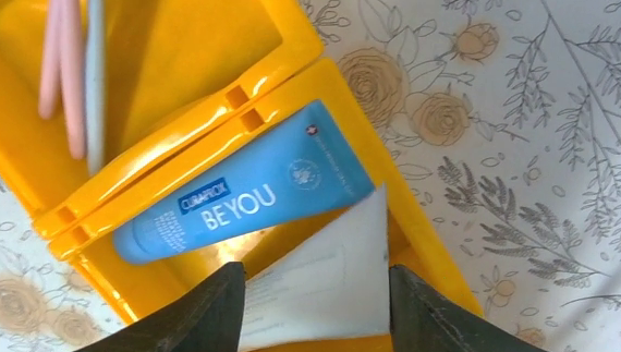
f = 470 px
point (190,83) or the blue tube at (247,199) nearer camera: blue tube at (247,199)
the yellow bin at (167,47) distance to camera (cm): 24.4
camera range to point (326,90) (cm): 16.5
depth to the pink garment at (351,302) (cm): not in the image
